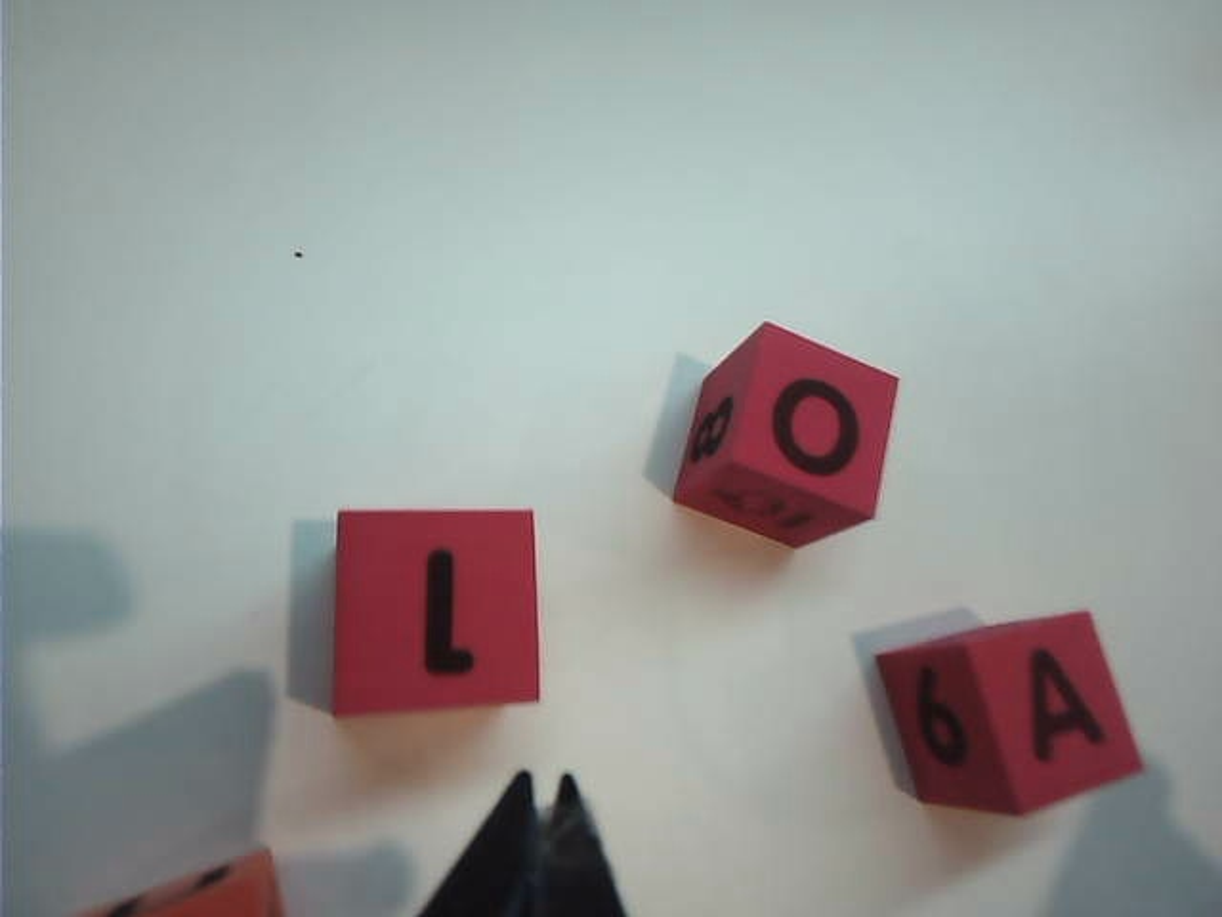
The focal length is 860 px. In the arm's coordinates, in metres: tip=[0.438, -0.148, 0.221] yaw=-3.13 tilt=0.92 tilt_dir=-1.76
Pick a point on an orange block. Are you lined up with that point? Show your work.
Orange block: at (235, 879)
Going straight down, the gripper lands at: (435, 810)
Gap right in the image ≈ -0.045 m
Gap up in the image ≈ -0.015 m
Image right, in the arm's axes = (cos(yaw), sin(yaw)) = (cos(-3.13), sin(-3.13)) = (-1.000, -0.012)
Image up, in the arm's axes = (-sin(yaw), cos(yaw)) = (0.012, -1.000)
Move = gap right · image right + gap up · image up = -0.045 · (-1.000, -0.012) + (-0.015) · (0.012, -1.000) = (0.045, 0.016) m
Target = tip + move = (0.438, -0.148) + (0.045, 0.016) = (0.483, -0.132) m
Distance to move = √(0.045² + 0.016²) = 0.048 m
Lined up (within 0.02 m)? 0.048 ≥ 0.02, so no
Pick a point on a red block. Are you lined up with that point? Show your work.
Red block: at (1007, 711)
Going straight down, the gripper lands at: (435, 810)
Gap right in the image ≈ 0.163 m
Gap up in the image ≈ 0.031 m
Image right, in the arm's axes = (cos(yaw), sin(yaw)) = (cos(-3.13), sin(-3.13)) = (-1.000, -0.012)
Image up, in the arm's axes = (-sin(yaw), cos(yaw)) = (0.012, -1.000)
Move = gap right · image right + gap up · image up = 0.163 · (-1.000, -0.012) + 0.031 · (0.012, -1.000) = (-0.163, -0.033) m
Target = tip + move = (0.438, -0.148) + (-0.163, -0.033) = (0.275, -0.181) m
Distance to move = √((-0.163)² + (-0.033)²) = 0.166 m
Lined up (within 0.02 m)? 0.166 ≥ 0.02, so no
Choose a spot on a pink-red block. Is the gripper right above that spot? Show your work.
Pink-red block: at (791, 425)
Going straight down, the gripper lands at: (435, 810)
Gap right in the image ≈ 0.093 m
Gap up in the image ≈ 0.112 m
Image right, in the arm's axes = (cos(yaw), sin(yaw)) = (cos(-3.13), sin(-3.13)) = (-1.000, -0.012)
Image up, in the arm's axes = (-sin(yaw), cos(yaw)) = (0.012, -1.000)
Move = gap right · image right + gap up · image up = 0.093 · (-1.000, -0.012) + 0.112 · (0.012, -1.000) = (-0.092, -0.113) m
Target = tip + move = (0.438, -0.148) + (-0.092, -0.113) = (0.346, -0.261) m
Distance to move = √((-0.092)² + (-0.113)²) = 0.146 m
Lined up (within 0.02 m)? 0.146 ≥ 0.02, so no
